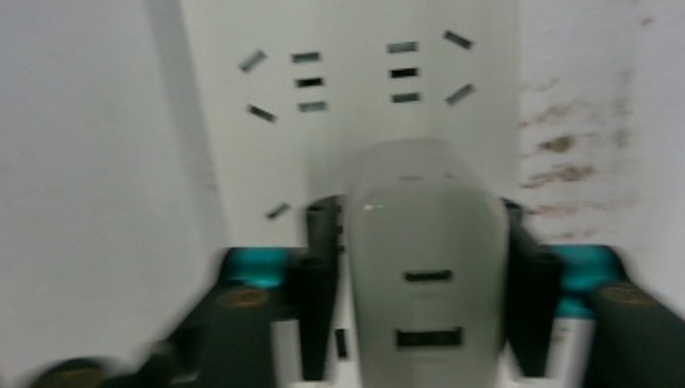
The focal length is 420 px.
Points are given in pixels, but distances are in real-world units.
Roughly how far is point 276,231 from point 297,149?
0.026m

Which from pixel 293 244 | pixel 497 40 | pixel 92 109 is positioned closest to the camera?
pixel 497 40

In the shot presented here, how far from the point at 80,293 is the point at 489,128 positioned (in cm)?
16.9

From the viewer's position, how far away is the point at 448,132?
0.366 ft

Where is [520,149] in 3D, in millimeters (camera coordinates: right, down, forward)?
(61, -15, 139)

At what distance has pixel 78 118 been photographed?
15.1cm

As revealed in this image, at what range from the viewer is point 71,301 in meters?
0.174

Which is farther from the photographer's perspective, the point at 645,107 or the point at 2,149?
the point at 2,149

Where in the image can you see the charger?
(427, 282)

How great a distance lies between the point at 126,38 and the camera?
0.142 m

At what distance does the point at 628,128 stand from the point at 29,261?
22.9cm

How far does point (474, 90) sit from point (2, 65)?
156 mm

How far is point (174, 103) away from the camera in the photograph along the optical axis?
0.480 feet

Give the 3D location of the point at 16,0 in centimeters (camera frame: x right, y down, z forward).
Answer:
(-10.5, -6.3, 14.2)

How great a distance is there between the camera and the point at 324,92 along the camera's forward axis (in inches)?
4.41

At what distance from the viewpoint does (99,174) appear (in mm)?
157

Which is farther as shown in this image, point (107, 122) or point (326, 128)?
point (107, 122)

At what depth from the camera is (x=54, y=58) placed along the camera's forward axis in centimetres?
14.6
